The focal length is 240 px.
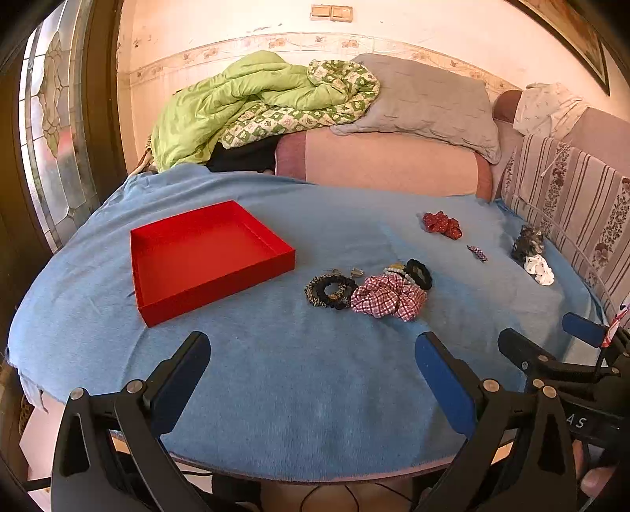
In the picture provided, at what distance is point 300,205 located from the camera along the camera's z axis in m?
0.577

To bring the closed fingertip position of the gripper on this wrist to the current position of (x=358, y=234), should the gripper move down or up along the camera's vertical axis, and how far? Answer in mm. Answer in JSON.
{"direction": "up", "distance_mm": 92}

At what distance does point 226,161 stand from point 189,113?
24.1 cm

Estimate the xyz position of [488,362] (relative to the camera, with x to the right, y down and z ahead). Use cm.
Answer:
(21.9, 12.5, 22.5)

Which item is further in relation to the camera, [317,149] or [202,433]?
[317,149]

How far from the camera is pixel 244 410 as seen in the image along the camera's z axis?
193 mm

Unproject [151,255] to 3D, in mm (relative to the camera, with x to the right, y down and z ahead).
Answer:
(-292, -14, 366)

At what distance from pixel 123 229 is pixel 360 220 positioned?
1.781 feet

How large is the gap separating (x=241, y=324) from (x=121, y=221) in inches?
17.63

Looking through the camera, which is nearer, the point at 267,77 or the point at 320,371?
the point at 320,371

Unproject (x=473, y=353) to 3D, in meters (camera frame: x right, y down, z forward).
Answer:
(0.201, 0.114, 0.241)

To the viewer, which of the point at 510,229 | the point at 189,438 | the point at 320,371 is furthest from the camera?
the point at 510,229

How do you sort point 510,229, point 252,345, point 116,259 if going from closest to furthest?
point 252,345 → point 116,259 → point 510,229

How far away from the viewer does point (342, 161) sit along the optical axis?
0.716 metres

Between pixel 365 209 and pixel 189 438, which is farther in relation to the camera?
pixel 365 209

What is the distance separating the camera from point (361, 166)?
0.720 meters

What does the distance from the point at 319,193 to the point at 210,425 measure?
0.604 metres

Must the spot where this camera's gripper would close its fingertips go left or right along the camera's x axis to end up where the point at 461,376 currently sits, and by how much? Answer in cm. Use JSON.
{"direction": "right", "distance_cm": 5.4}

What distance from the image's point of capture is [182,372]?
7.6 centimetres

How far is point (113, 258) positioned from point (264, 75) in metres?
0.711

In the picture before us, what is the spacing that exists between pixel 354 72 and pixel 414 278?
2.273ft

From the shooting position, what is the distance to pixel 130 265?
0.342 m

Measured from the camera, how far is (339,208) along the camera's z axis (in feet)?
1.880

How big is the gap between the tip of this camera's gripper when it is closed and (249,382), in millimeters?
138

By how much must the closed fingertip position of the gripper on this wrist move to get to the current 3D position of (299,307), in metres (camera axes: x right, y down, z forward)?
(-0.018, 0.022, 0.179)

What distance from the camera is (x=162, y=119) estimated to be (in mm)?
665

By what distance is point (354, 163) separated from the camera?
71.7 cm
